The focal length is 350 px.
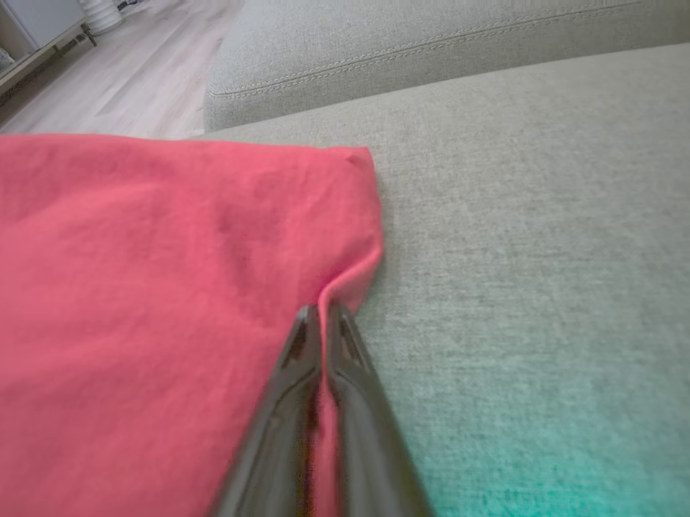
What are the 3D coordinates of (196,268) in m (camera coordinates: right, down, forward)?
(-0.044, 0.003, 0.101)

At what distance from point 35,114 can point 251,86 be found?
6.649 feet

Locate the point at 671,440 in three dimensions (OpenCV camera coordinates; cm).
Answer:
(6.9, 3.8, 7.3)

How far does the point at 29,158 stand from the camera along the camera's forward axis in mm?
117

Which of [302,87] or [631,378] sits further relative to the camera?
[302,87]

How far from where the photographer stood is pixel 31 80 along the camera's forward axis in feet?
7.12

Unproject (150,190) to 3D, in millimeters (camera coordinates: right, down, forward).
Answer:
(-63, -22, 113)

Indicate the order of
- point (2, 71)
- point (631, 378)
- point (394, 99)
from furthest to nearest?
1. point (2, 71)
2. point (394, 99)
3. point (631, 378)

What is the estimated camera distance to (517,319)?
3.82 inches

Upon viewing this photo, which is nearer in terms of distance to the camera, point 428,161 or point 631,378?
point 631,378

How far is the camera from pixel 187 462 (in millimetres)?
70

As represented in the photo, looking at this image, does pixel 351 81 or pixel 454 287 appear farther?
pixel 351 81

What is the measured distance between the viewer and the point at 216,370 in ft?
0.27

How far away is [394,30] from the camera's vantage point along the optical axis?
35.9cm

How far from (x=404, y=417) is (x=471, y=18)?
15.07 inches

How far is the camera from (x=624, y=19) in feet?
1.09

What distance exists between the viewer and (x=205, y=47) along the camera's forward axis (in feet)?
5.46

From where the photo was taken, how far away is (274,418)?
65 millimetres

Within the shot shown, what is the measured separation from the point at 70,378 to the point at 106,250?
1.54 inches

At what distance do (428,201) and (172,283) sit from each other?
0.09 metres

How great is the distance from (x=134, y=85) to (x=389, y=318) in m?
1.91

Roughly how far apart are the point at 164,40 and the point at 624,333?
8.104 ft

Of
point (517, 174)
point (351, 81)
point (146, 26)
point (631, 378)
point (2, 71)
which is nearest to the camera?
point (631, 378)
